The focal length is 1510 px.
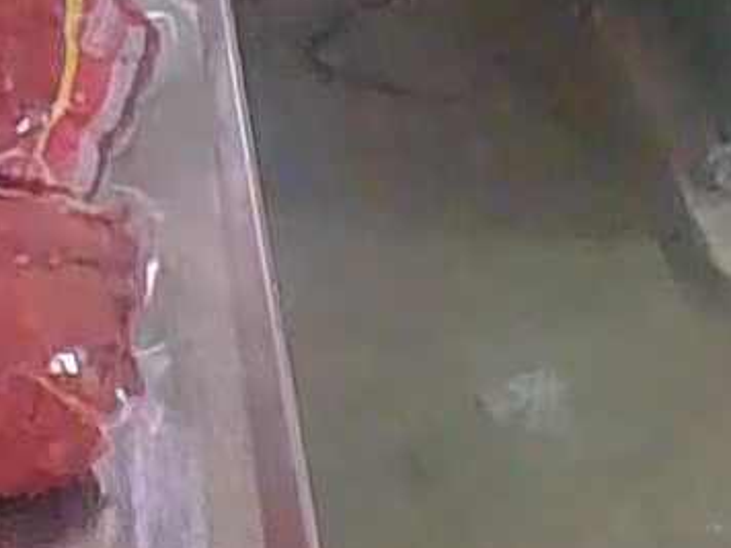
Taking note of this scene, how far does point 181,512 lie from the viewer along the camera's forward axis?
26.5 centimetres

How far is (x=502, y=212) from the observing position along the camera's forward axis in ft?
6.615

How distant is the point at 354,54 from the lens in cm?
184.7

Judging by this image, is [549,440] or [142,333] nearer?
[142,333]

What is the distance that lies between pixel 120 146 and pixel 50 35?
0.049 meters

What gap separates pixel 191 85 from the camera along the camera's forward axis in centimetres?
61.1

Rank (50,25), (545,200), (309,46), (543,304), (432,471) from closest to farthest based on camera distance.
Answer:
1. (50,25)
2. (432,471)
3. (543,304)
4. (309,46)
5. (545,200)

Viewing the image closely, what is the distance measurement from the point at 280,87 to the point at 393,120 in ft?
0.603

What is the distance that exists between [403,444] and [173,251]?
931 mm

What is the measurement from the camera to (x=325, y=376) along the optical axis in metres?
1.469

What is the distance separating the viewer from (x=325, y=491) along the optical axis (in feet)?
4.468

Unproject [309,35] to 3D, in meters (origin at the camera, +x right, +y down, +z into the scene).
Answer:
(-0.068, -0.287, 1.804)

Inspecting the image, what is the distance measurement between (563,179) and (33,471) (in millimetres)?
1628

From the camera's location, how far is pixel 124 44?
0.586 metres

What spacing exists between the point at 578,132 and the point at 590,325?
540 mm

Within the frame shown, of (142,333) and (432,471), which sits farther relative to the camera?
(432,471)

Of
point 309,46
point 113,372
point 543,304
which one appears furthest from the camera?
point 309,46

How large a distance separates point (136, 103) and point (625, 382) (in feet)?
3.300

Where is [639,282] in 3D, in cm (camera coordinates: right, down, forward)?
(28.8, 0.8, 158.8)

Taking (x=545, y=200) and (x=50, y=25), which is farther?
(x=545, y=200)

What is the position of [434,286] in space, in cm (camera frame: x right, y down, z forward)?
(7.2, 1.3, 158.7)

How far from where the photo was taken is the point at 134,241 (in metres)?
0.513

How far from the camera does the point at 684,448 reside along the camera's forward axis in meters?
1.476
